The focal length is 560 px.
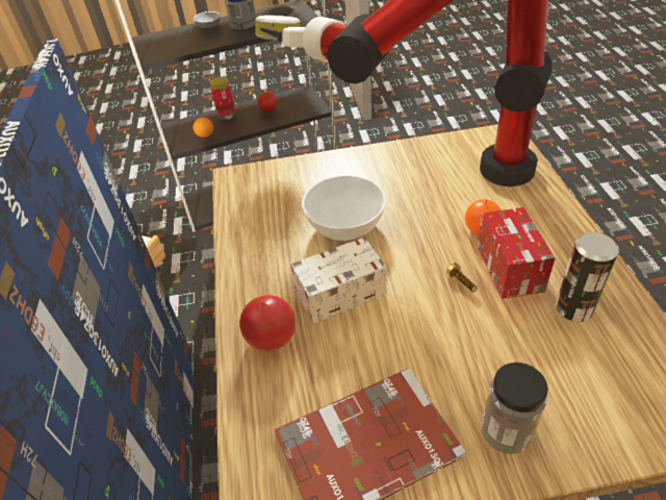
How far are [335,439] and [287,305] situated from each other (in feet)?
0.637

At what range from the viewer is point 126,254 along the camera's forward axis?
1.102 meters

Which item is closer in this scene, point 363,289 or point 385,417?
point 385,417

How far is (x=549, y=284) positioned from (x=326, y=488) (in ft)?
1.503

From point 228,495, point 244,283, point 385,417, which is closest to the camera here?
point 228,495

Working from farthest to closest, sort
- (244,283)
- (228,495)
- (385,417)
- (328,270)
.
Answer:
1. (244,283)
2. (328,270)
3. (385,417)
4. (228,495)

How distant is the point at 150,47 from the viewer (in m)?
1.607

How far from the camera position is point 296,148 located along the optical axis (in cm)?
227.5

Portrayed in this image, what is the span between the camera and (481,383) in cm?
74.1

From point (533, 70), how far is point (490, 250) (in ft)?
0.963

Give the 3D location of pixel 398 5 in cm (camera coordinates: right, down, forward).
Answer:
(9.6, -36.1, 82.2)

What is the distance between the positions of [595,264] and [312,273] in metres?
0.383

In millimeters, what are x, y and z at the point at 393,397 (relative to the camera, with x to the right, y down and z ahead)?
(79, 192, 723)

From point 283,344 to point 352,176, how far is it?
0.351m

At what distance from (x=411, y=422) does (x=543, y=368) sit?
202 mm

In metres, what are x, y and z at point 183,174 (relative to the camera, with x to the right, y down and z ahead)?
(-0.592, -0.299, 2.201)

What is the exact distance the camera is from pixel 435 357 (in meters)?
0.775

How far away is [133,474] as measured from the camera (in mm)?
937

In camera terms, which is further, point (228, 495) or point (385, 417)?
point (385, 417)

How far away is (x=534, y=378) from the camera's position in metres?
0.615

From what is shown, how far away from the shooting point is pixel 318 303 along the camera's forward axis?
807 millimetres

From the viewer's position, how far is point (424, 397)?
2.361ft
